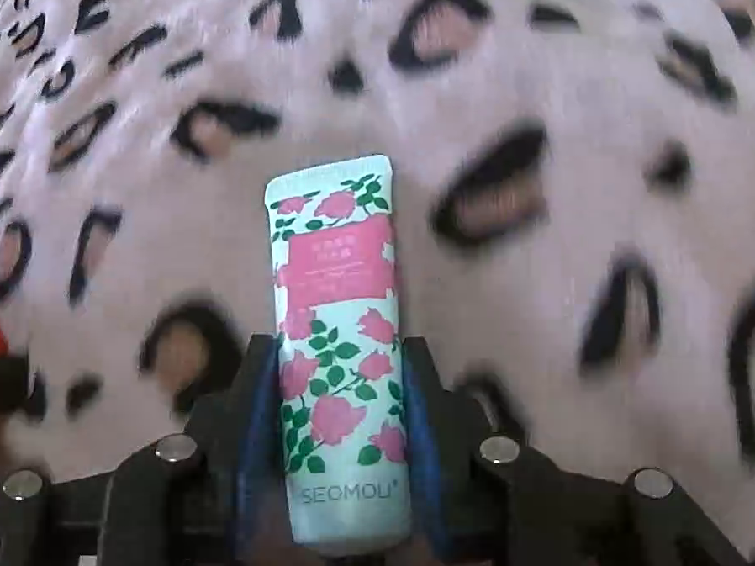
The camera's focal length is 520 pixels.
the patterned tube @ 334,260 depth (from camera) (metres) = 0.125
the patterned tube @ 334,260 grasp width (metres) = 0.027
